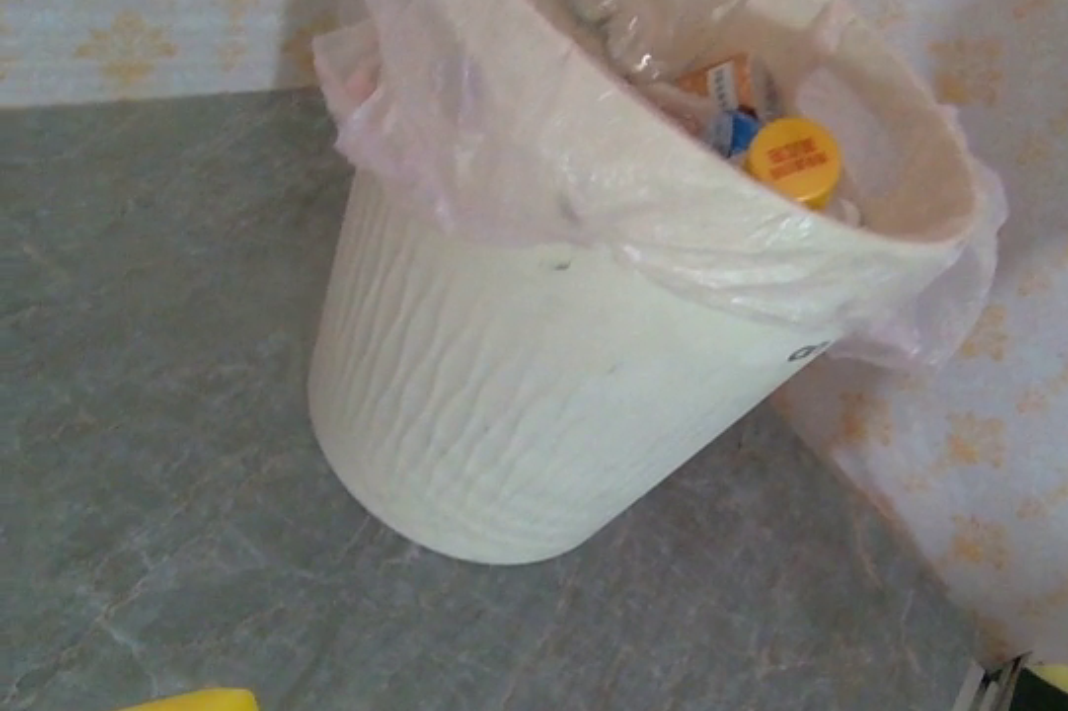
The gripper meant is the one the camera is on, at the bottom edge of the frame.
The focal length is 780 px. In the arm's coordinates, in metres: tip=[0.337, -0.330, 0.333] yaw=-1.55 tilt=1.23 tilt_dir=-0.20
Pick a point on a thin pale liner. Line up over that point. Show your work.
Thin pale liner: at (455, 121)
Spot straight below the gripper: below the image
Gap right in the image ≈ -0.034 m
Gap up in the image ≈ 0.190 m
Image right, in the arm's axes = (cos(yaw), sin(yaw)) = (cos(-1.55), sin(-1.55)) = (0.021, -1.000)
Image up, in the arm's axes = (-sin(yaw), cos(yaw)) = (1.000, 0.021)
Move = gap right × image right + gap up × image up = -0.034 × (0.021, -1.000) + 0.190 × (1.000, 0.021) = (0.189, 0.038) m
Goal = tip + move = (0.337, -0.330) + (0.189, 0.038) = (0.526, -0.292) m
Length of the move = √(0.189² + 0.038²) = 0.193 m
Already lined up (within 0.02 m)? 0.193 ≥ 0.02, so no
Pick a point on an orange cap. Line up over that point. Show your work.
Orange cap: at (794, 158)
Spot straight below the gripper: below the image
Gap right in the image ≈ 0.064 m
Gap up in the image ≈ 0.189 m
Image right, in the arm's axes = (cos(yaw), sin(yaw)) = (cos(-1.55), sin(-1.55)) = (0.021, -1.000)
Image up, in the arm's axes = (-sin(yaw), cos(yaw)) = (1.000, 0.021)
Move = gap right × image right + gap up × image up = 0.064 × (0.021, -1.000) + 0.189 × (1.000, 0.021) = (0.190, -0.060) m
Goal = tip + move = (0.337, -0.330) + (0.190, -0.060) = (0.527, -0.390) m
Length of the move = √(0.190² + (-0.060)²) = 0.199 m
Already lined up (within 0.02 m)? 0.199 ≥ 0.02, so no
